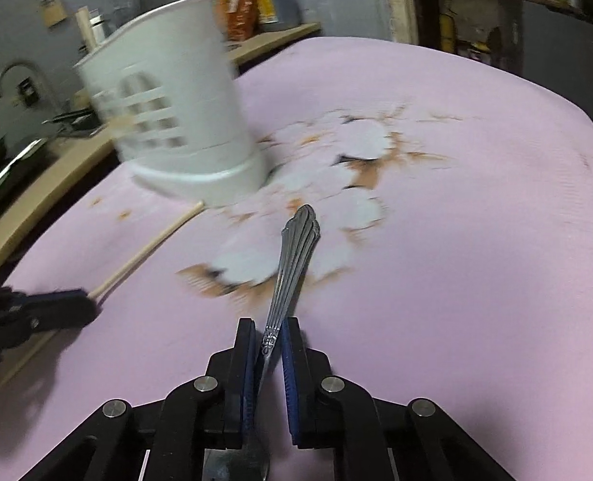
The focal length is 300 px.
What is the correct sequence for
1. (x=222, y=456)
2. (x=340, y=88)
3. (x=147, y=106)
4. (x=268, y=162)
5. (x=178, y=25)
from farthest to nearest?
(x=340, y=88) > (x=268, y=162) > (x=147, y=106) > (x=178, y=25) > (x=222, y=456)

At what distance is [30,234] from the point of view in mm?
289

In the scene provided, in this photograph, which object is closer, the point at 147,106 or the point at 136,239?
the point at 147,106

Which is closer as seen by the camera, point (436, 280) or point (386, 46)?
point (436, 280)

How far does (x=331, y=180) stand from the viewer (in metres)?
0.18

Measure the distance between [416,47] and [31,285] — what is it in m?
0.54

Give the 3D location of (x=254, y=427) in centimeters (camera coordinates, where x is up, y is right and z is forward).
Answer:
(-7.2, -1.5, 9.7)

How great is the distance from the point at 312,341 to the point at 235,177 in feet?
0.37

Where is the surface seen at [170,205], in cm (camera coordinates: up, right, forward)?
(2.7, -9.2, 20.2)

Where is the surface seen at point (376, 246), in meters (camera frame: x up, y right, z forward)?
(-0.003, 0.040, 0.145)

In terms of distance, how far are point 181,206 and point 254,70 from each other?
28.2 cm

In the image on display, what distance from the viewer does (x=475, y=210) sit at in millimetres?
145

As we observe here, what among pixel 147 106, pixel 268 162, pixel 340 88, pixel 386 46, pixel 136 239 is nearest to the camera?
pixel 147 106

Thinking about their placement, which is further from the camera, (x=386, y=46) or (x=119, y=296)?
(x=386, y=46)

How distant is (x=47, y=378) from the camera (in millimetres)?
115

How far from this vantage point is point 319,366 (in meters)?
0.09

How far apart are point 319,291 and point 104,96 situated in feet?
0.63

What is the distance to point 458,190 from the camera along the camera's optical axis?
15.8 centimetres

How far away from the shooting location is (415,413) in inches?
2.59

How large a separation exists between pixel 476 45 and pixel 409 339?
188.8cm

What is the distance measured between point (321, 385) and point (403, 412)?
2.6 centimetres

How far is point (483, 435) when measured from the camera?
76mm

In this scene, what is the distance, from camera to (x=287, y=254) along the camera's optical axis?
146 mm
